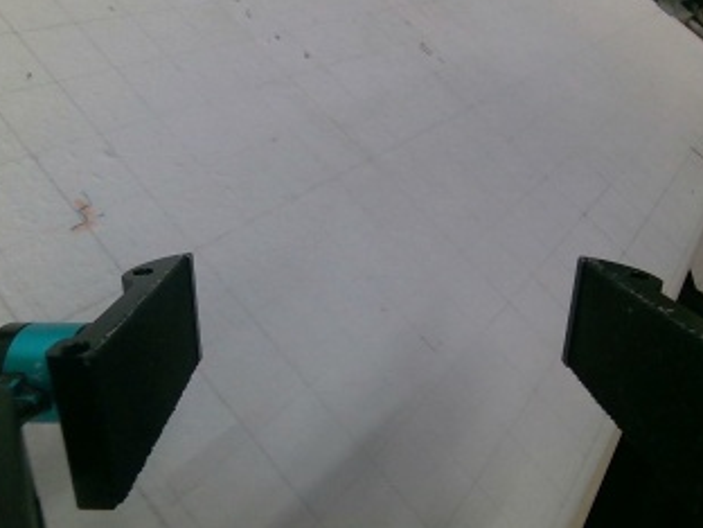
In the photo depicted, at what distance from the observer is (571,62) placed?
1.034 ft

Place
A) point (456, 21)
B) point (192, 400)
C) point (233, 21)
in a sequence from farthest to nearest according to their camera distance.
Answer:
point (456, 21) → point (233, 21) → point (192, 400)

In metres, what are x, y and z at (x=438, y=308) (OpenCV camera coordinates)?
(0.028, 0.014, 0.157)

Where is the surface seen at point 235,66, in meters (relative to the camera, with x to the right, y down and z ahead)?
(-0.044, -0.074, 0.181)

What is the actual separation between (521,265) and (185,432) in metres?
0.133

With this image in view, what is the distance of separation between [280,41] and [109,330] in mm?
169

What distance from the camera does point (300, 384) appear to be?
0.124 meters

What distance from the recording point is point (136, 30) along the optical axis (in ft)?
0.558

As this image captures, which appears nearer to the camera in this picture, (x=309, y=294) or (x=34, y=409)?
(x=34, y=409)

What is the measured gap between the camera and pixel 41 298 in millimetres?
109

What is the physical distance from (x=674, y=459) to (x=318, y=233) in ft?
0.350

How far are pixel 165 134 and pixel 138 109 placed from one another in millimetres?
12

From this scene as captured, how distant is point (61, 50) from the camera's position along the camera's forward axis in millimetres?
151

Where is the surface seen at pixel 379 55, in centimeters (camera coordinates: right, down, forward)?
(1.3, -9.7, 22.7)

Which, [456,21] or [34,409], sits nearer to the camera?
[34,409]

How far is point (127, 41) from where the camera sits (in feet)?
0.542

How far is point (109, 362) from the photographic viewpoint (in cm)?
6.3

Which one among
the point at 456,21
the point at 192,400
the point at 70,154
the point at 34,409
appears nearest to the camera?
the point at 34,409

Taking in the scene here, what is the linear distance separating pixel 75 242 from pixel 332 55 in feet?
0.456

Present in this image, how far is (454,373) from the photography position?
14.6 cm

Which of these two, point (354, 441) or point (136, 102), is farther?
point (136, 102)

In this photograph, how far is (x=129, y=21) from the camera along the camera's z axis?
0.171 m

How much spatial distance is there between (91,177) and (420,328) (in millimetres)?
104
